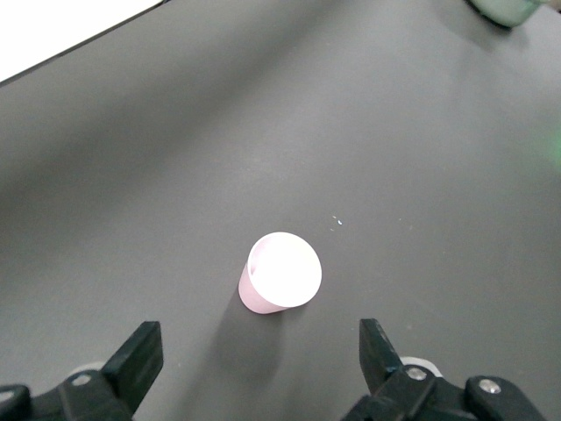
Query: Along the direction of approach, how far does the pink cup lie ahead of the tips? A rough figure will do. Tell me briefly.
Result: About 20 cm, forward only.
